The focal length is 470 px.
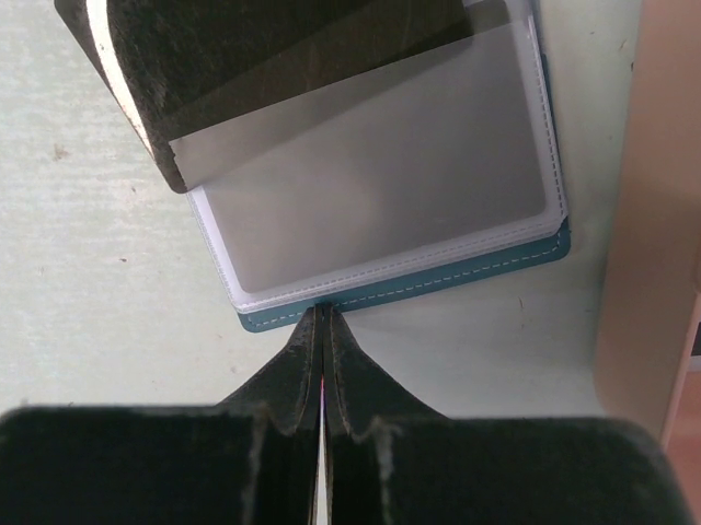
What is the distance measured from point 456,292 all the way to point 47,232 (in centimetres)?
13.1

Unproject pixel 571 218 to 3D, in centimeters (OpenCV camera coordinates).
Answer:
(6.6, -1.3, 14.3)

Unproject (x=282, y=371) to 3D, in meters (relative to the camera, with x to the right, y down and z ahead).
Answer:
(-0.013, 0.021, 0.092)

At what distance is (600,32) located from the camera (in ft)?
0.41

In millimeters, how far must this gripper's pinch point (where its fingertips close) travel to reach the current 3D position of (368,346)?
22

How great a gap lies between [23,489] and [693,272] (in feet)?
0.40

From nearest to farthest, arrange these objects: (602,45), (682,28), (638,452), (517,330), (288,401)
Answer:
(638,452) < (288,401) < (682,28) < (602,45) < (517,330)

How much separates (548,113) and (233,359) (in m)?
0.12

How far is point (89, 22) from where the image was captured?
105 mm

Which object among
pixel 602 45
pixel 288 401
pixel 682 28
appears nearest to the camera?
pixel 288 401

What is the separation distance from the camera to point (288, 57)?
0.368ft

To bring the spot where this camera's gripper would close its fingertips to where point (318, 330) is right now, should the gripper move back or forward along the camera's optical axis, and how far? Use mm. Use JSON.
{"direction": "back", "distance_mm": 30}

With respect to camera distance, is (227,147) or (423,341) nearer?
(227,147)

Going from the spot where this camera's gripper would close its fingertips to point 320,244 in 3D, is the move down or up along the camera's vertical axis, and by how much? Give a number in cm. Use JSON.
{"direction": "up", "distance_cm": 2.2}

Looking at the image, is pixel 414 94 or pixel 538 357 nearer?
pixel 414 94

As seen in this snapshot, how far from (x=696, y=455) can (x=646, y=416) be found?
0.166 ft

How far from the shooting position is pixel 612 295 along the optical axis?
0.14 meters

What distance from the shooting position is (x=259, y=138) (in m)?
0.12

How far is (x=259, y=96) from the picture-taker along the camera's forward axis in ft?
0.38

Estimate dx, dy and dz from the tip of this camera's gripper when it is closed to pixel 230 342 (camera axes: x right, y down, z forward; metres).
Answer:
(-0.032, 0.011, 0.011)

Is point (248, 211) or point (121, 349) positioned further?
point (121, 349)

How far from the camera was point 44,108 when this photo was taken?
128mm

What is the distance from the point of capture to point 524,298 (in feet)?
0.51

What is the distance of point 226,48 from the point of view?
0.360ft

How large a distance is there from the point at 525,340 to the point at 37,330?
0.17m

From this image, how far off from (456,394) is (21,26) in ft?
0.57

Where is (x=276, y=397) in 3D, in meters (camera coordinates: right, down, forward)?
(-0.012, 0.023, 0.078)
